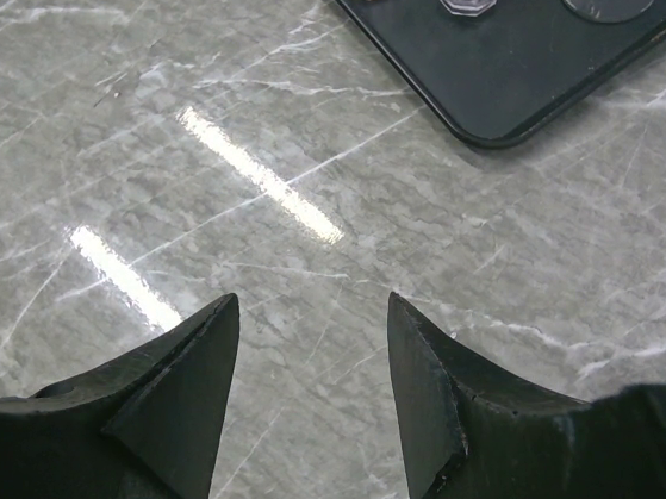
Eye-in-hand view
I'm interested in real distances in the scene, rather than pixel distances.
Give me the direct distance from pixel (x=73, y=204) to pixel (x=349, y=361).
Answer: About 0.252 m.
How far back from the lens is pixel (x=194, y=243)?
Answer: About 0.352 m.
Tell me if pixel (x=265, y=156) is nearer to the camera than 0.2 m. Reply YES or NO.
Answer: NO.
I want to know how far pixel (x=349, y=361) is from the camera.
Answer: About 0.324 m.
